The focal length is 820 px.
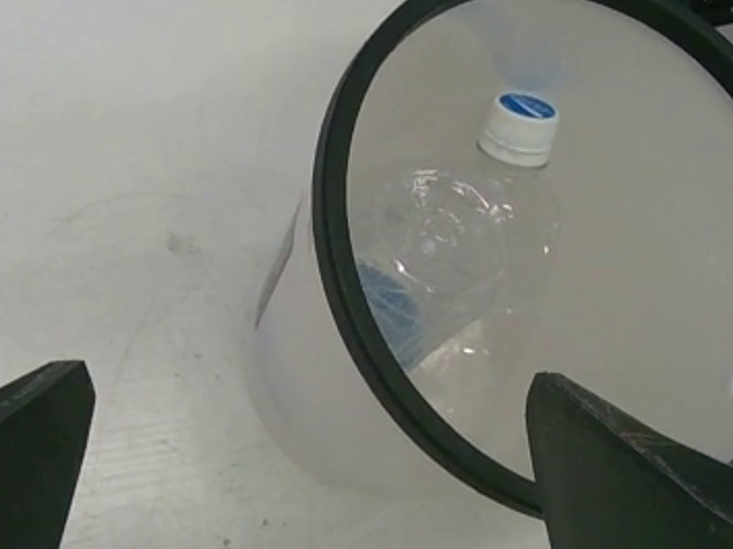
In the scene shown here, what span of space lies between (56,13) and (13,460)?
45.0 cm

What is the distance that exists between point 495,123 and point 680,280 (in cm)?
9.9

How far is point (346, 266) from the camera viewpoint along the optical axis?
0.240 meters

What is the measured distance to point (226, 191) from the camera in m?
0.498

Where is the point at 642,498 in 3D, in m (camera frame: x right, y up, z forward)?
(0.032, -0.026, 0.096)

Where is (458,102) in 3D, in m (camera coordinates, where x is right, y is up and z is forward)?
(0.036, 0.068, 0.328)

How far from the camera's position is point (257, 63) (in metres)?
0.530

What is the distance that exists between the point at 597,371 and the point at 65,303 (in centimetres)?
28.9

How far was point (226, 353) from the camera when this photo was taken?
1.540 feet

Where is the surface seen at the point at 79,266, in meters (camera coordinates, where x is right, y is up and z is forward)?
(-0.164, 0.005, 0.458)

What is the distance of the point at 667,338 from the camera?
31.8cm

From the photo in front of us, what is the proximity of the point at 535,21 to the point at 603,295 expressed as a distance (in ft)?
0.370

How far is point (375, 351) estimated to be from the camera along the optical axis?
0.236 metres

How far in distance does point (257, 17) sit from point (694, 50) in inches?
12.24

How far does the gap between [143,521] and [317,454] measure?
0.339ft

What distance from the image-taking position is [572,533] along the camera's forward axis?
0.124m

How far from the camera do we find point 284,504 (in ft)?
1.492

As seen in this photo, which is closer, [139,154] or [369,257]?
[369,257]

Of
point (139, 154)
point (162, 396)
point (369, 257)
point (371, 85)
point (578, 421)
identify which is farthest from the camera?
point (139, 154)

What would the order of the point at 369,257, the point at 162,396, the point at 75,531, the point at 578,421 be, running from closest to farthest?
the point at 578,421 < the point at 369,257 < the point at 75,531 < the point at 162,396

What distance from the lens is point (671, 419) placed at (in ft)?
0.969

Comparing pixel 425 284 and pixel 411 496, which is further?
pixel 411 496

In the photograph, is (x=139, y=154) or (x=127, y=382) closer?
(x=127, y=382)
